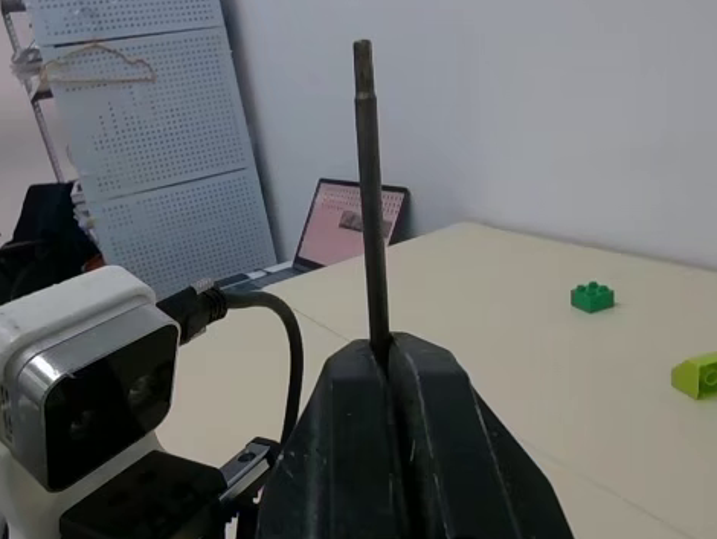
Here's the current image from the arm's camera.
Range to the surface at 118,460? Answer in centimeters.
Estimated at 16.0 cm.
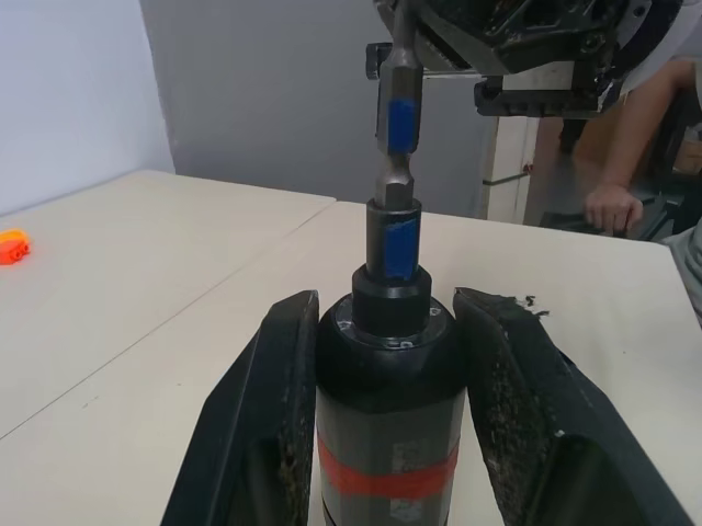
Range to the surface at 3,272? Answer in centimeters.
Estimated at 43.6 cm.
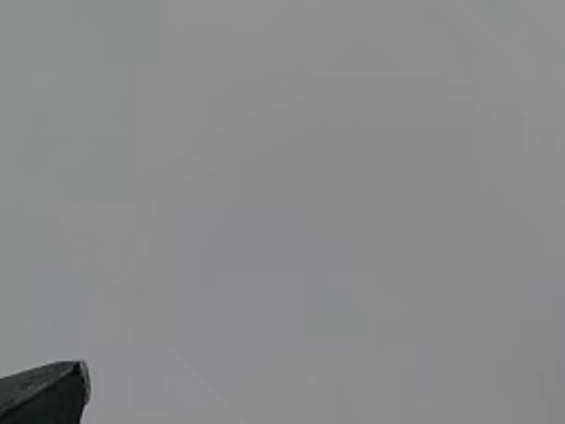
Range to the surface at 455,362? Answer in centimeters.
Estimated at 20.0 cm.
